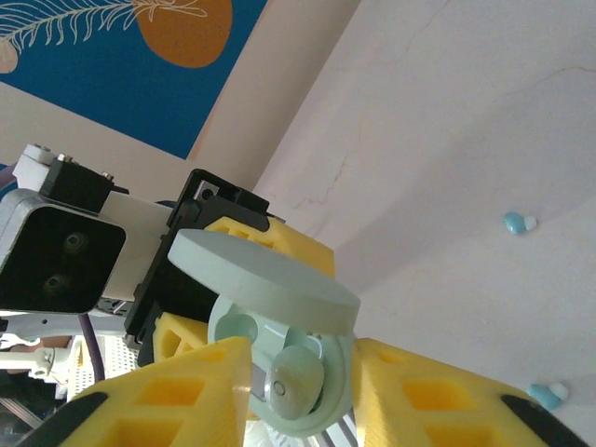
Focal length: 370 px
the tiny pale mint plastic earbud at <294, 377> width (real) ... 1.5 cm
